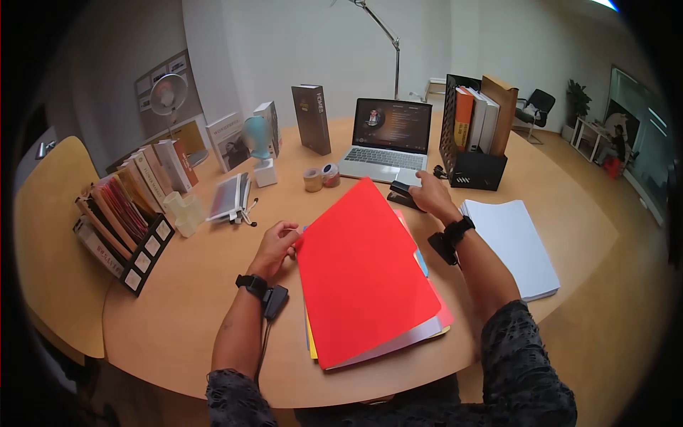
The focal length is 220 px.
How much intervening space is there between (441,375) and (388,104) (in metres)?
0.872

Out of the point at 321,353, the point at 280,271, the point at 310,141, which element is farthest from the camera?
the point at 310,141

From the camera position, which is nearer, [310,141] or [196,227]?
[196,227]

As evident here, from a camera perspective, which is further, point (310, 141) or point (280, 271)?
point (310, 141)

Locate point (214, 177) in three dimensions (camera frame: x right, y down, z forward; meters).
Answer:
(-0.567, -0.164, 0.801)

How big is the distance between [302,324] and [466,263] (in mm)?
314

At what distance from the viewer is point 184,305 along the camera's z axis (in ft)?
1.238

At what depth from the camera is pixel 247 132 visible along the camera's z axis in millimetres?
695

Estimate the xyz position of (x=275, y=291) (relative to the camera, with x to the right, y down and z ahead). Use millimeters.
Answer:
(-140, 146, 388)

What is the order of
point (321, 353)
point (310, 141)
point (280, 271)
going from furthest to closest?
point (310, 141) → point (280, 271) → point (321, 353)

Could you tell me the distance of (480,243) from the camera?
12.61 inches

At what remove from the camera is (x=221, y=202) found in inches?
22.80

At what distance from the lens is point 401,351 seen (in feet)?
1.033

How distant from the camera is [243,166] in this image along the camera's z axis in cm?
81.2

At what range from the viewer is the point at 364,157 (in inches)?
30.36

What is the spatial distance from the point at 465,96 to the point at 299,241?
615mm

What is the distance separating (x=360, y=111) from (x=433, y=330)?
2.627 ft

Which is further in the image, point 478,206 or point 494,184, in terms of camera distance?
point 494,184

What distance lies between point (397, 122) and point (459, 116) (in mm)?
271

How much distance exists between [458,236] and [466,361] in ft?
0.793

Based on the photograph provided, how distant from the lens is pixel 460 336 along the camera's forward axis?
1.044 feet

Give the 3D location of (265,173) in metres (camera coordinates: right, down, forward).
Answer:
(-0.272, -0.139, 0.675)

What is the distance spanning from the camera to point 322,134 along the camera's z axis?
0.786m
